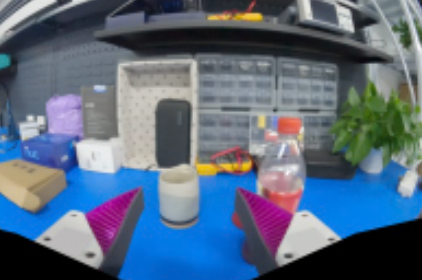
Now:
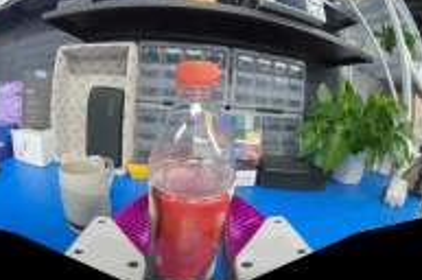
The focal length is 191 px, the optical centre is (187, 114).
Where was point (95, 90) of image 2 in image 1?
[162, 103]
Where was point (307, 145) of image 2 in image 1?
[339, 142]
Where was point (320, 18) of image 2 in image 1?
[349, 29]
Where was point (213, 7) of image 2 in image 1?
[261, 26]
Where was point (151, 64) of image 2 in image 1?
[208, 75]
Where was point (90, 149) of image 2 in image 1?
[160, 154]
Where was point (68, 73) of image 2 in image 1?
[129, 86]
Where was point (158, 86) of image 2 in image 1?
[216, 94]
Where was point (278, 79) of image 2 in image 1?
[315, 82]
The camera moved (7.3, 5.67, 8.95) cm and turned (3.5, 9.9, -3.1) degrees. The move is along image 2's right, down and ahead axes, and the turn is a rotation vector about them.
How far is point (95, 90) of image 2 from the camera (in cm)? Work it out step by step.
In image 1: (162, 103)
Lens distortion: too large to triangulate
Depth by eye ≈ 45.9 cm
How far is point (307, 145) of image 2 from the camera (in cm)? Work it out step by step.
In image 1: (339, 142)
Lens distortion: too large to triangulate
Depth by eye ≈ 41.3 cm
